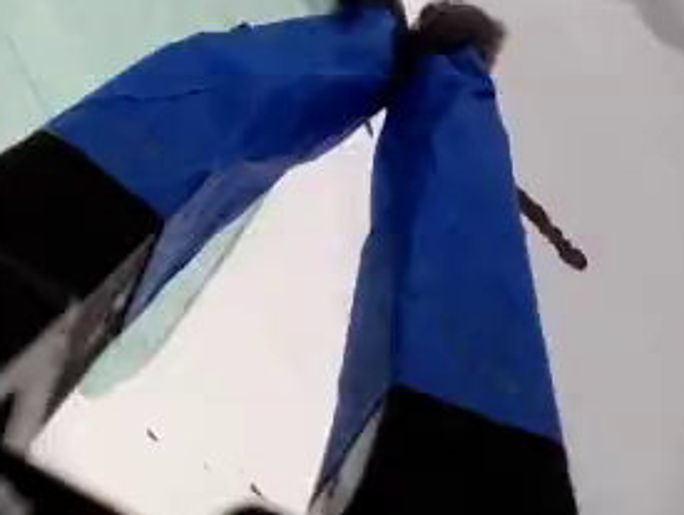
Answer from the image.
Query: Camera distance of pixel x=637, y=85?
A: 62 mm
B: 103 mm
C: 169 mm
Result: C: 169 mm
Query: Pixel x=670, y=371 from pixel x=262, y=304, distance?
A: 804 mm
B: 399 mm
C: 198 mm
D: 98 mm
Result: D: 98 mm
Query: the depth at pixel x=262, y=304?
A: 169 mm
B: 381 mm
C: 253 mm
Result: C: 253 mm
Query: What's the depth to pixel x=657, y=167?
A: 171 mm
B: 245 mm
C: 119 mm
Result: A: 171 mm
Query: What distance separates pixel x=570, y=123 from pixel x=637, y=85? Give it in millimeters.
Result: 14 mm
